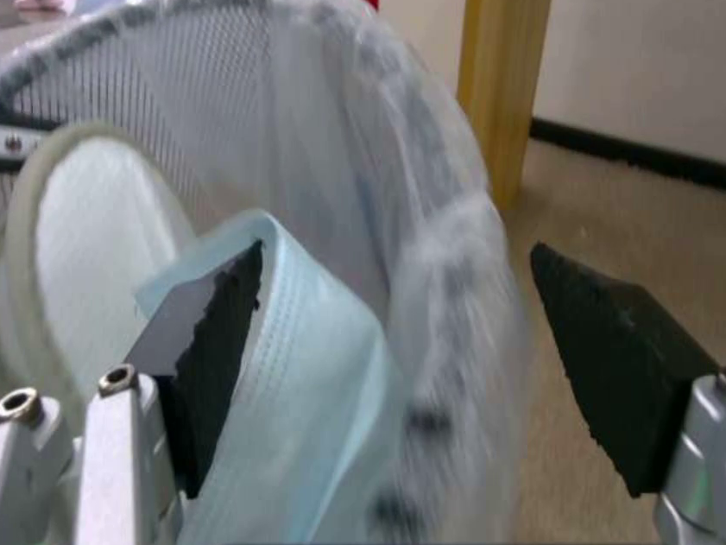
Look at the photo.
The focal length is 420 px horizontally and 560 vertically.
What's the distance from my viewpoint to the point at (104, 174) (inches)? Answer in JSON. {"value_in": 6.2}
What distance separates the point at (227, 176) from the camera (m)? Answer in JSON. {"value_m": 0.215}
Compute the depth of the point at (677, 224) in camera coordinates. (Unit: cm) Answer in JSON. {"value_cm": 86.6}
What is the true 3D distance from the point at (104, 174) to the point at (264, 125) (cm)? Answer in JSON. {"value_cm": 7.2}
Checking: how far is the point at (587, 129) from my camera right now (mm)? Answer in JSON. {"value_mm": 1119}
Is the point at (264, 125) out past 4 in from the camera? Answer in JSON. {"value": true}
